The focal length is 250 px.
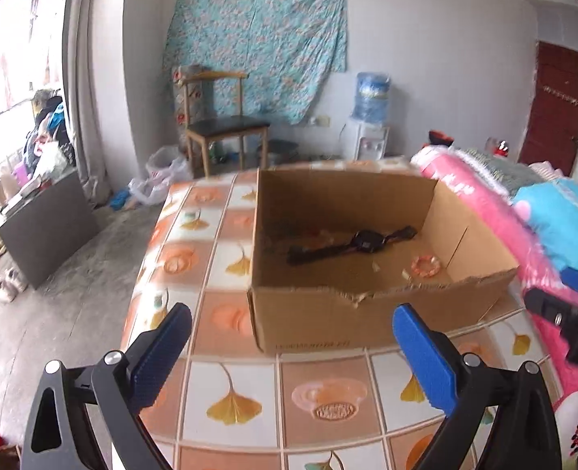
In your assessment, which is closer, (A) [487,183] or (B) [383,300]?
(B) [383,300]

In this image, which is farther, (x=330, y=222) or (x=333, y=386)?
(x=330, y=222)

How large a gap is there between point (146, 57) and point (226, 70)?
60.4cm

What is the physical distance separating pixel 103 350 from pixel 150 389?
88.7 cm

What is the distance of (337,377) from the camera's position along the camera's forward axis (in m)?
0.221

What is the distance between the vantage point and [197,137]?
1.137 m

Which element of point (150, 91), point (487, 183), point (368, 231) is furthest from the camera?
point (150, 91)

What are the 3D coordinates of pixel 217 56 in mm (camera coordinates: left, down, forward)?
(518, -1297, 1417)

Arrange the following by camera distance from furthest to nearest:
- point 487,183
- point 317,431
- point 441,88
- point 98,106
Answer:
point 441,88, point 98,106, point 487,183, point 317,431

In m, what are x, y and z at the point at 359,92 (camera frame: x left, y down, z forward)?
(-0.504, -1.029, 1.534)

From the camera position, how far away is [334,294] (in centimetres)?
17.4

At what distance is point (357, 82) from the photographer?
1540 mm

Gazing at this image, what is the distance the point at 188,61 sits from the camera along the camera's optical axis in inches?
55.31

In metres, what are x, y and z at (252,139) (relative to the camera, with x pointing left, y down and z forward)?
(0.261, -0.682, 1.682)

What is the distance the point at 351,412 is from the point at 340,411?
0.011m

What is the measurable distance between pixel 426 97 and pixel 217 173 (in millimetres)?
1830

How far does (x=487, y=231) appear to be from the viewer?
9.78 inches

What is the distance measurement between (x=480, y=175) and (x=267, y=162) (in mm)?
1103

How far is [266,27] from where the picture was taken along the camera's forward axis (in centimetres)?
131.0

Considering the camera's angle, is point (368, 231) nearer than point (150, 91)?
Yes

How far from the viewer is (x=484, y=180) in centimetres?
57.1

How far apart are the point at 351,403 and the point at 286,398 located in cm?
6.4

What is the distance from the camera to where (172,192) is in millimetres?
533
